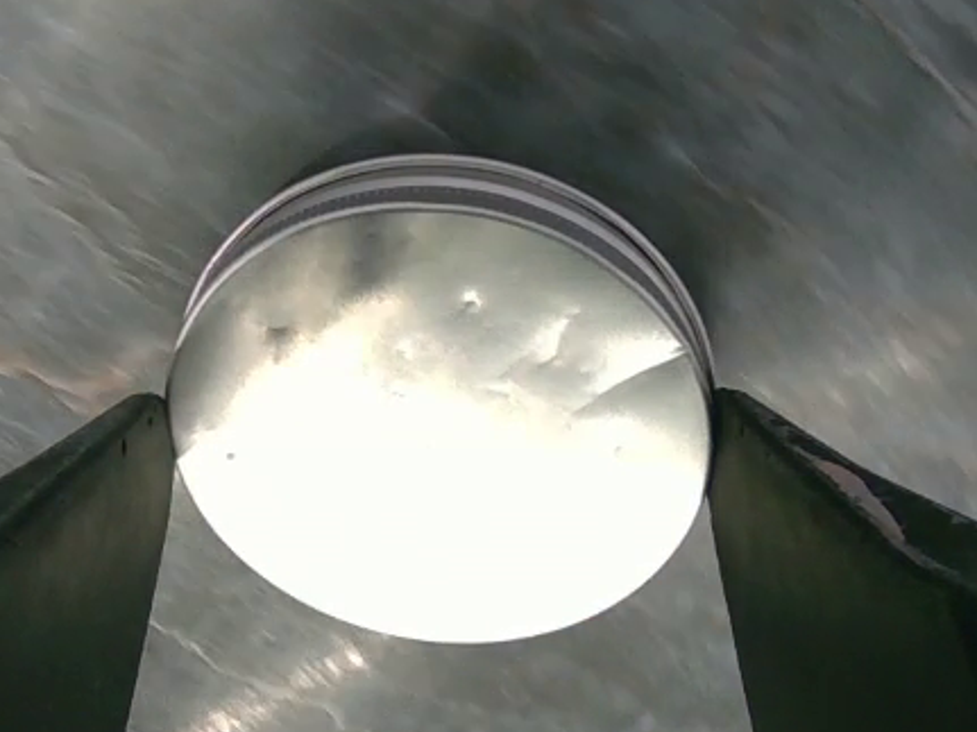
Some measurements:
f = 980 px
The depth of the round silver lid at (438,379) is 137 mm.
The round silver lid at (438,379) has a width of 77 mm.
